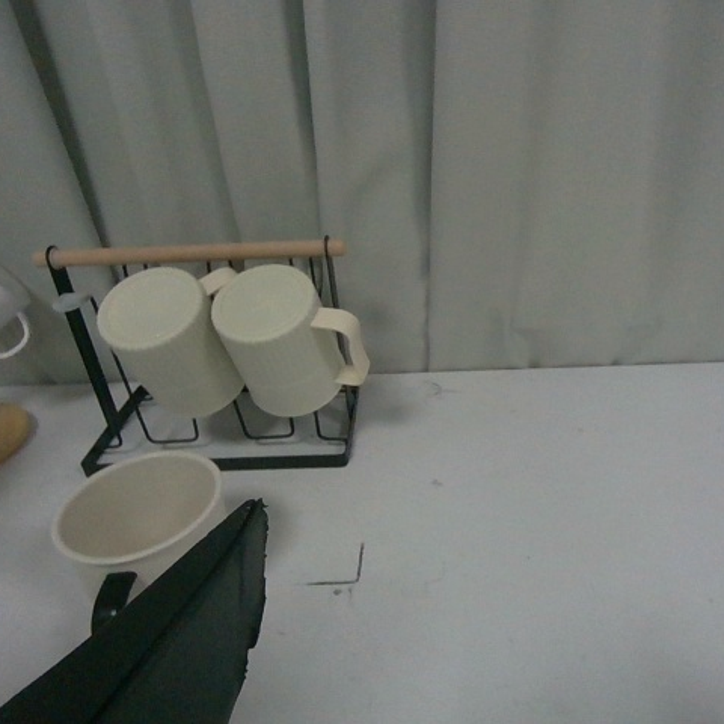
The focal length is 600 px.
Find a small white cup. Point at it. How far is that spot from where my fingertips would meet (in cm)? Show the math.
Where the fingertips would meet: at (485, 504), depth ≈ 10.0 cm
Small white cup: at (154, 317), depth ≈ 41.4 cm
Forward = object depth - fingertip depth = 41.4 - 10.0 = 31.4 cm
Right of the fingertips ≈ -20.4 cm
Down from the fingertips ≈ -5.8 cm
Distance = √(forward² + right² + down²) = √(31.4² + (-20.4)² + (-5.8)²) = 37.9 cm
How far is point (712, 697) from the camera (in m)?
0.329
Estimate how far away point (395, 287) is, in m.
0.557
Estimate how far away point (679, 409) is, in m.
0.562
